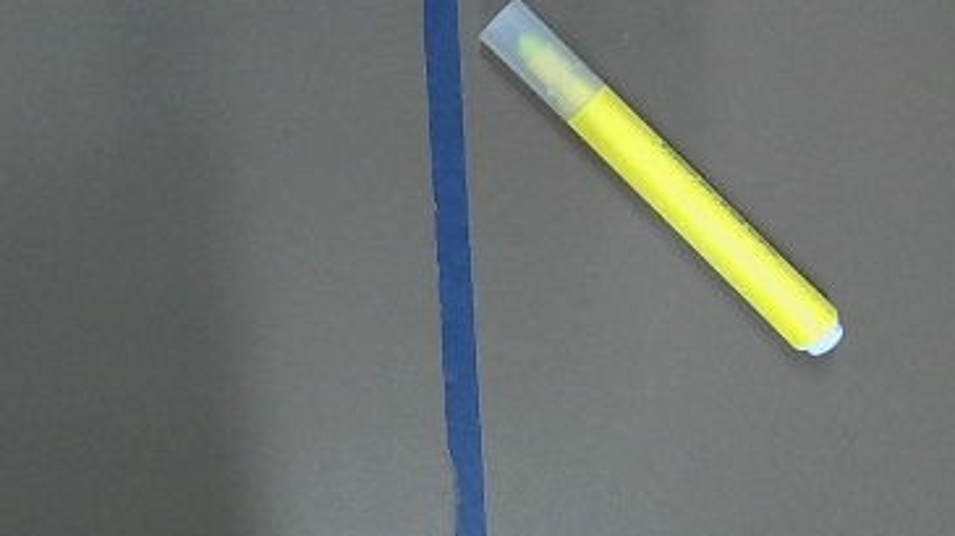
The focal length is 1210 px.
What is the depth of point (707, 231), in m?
0.34
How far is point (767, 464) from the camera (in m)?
0.35
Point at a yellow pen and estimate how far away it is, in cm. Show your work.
Position in the image: (804, 317)
Opposite edges: (496, 16), (833, 344)
Span in the image = √((833 − 496)² + (344 − 16)²) = 470 px
Actual span ≈ 13.3 cm
Depth = focal length × actual span / span in the image = 1210 × 13.3 / 470 = 34.2 cm
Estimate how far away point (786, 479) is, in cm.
35.5
